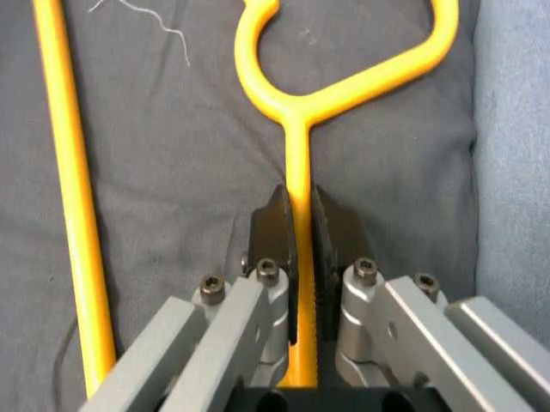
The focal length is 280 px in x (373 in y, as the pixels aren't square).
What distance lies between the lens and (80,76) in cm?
15.2

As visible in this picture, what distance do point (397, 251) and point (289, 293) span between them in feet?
0.230

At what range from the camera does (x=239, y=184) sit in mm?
144

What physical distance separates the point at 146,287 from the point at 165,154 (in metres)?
0.051

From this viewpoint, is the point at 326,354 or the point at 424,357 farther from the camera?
the point at 326,354

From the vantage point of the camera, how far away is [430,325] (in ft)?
0.210

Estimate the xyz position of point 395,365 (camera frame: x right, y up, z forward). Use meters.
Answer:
(0.033, -0.031, 0.074)

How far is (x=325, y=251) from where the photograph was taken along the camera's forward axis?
0.100 meters

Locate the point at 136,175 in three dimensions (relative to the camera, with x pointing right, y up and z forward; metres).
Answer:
(-0.069, 0.012, 0.143)

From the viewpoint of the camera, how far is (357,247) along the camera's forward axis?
3.89 inches

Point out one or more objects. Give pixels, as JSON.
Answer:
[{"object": "loose pale thread", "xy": [149, 11]}]

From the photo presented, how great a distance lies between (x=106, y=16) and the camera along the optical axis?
153mm

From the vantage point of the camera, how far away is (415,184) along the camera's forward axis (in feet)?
0.454

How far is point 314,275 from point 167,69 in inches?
4.44

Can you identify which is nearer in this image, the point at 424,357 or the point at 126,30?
the point at 424,357

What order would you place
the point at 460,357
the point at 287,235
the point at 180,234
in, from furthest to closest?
the point at 180,234 > the point at 287,235 > the point at 460,357

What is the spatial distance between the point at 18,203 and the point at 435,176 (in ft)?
0.689

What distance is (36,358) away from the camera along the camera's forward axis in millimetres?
130
